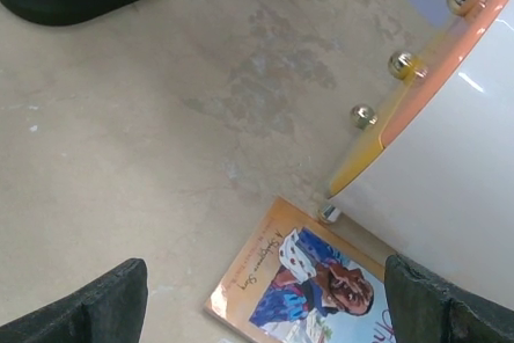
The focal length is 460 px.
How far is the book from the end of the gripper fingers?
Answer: 26.7 centimeters
